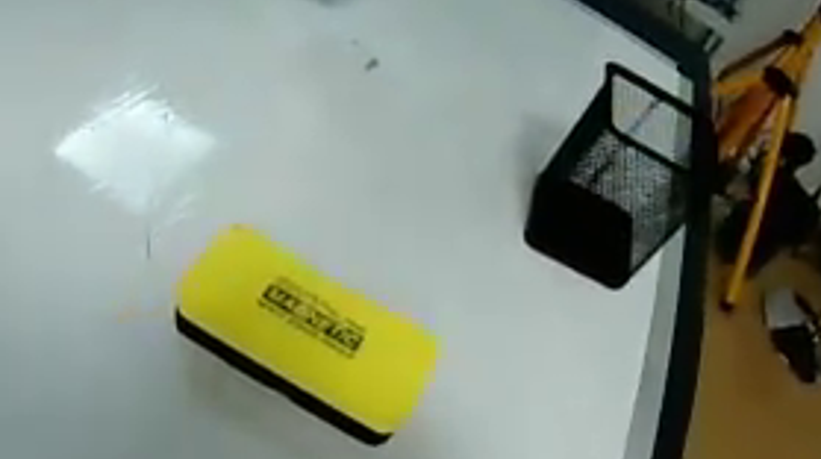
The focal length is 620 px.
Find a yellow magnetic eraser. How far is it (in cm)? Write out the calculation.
Location: (257, 307)
Edges: (193, 270), (418, 399)
Size in the image = √((418 − 193)² + (399 − 270)²) = 259 px
True size ≈ 10.8 cm
Depth = focal length × true size / size in the image = 620 × 10.8 / 259 = 25.9 cm
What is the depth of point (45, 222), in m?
0.273
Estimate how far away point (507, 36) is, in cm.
51.2
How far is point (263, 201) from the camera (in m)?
0.320
